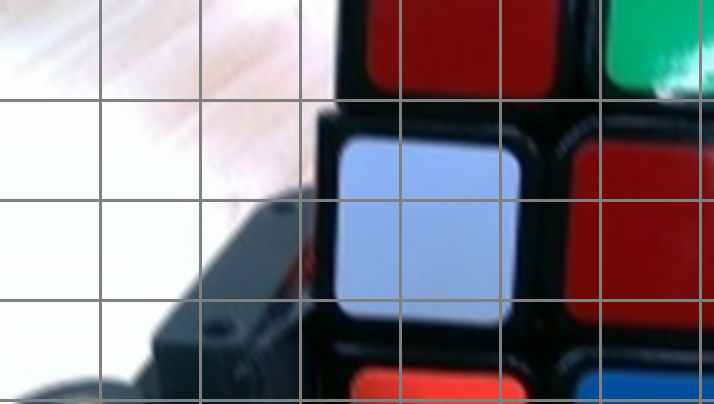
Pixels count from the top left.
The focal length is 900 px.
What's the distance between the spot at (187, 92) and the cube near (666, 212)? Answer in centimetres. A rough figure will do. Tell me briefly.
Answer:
Around 28 cm.
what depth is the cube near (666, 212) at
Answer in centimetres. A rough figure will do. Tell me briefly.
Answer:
I'd say 7 cm.
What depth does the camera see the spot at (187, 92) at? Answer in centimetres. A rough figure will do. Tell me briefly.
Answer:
It's about 33 cm away.
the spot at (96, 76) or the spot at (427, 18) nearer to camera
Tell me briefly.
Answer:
The spot at (427, 18), by the look of it.
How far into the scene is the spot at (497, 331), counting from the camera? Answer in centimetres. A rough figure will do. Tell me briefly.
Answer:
Estimated at 8 cm.
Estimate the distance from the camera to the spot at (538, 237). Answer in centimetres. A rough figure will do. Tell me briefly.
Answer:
Maybe 8 cm.
